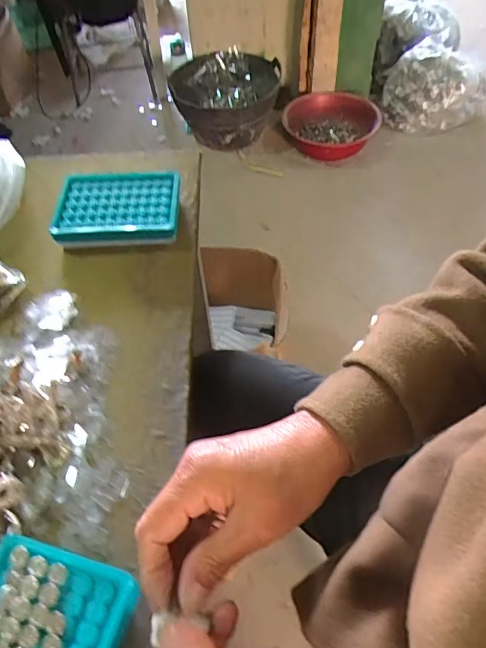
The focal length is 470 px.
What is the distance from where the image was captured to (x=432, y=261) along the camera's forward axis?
5.336 ft

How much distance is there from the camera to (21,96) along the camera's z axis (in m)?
1.80

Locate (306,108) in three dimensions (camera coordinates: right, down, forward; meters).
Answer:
(0.238, -0.810, 1.754)

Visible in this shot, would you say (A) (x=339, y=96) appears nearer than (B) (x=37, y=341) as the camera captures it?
No

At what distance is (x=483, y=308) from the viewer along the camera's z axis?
298 millimetres

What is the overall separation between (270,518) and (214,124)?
1615mm

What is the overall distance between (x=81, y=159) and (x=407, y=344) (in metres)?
0.47

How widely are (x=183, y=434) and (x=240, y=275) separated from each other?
0.79 m

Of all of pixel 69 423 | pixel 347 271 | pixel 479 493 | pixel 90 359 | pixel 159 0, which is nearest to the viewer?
pixel 479 493

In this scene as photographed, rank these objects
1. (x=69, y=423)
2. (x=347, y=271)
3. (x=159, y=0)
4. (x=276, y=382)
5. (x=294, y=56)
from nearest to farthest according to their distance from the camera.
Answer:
(x=69, y=423), (x=276, y=382), (x=347, y=271), (x=294, y=56), (x=159, y=0)

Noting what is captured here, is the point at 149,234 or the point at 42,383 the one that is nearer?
the point at 42,383

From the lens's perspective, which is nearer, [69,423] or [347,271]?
[69,423]

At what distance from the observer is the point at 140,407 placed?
0.39 meters

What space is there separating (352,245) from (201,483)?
4.552ft

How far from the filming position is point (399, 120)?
1808 millimetres

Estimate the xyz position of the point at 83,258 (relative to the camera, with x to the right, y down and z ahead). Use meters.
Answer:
(-0.167, -0.068, 0.490)

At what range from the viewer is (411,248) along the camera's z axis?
1616mm

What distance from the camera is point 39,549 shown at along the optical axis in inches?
11.90

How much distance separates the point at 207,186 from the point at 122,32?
3.480 feet

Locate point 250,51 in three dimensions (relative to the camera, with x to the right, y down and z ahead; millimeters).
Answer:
(28, -1030, 1767)

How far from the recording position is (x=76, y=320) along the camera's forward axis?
0.44m

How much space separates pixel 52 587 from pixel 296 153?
171.3cm

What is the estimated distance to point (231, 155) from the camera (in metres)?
1.73
